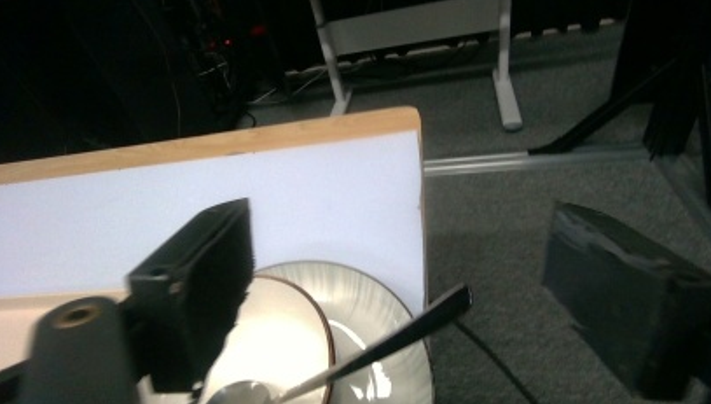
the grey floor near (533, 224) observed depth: 108.3 centimetres
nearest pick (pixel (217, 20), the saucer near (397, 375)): the saucer near (397, 375)
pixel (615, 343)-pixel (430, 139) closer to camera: pixel (615, 343)
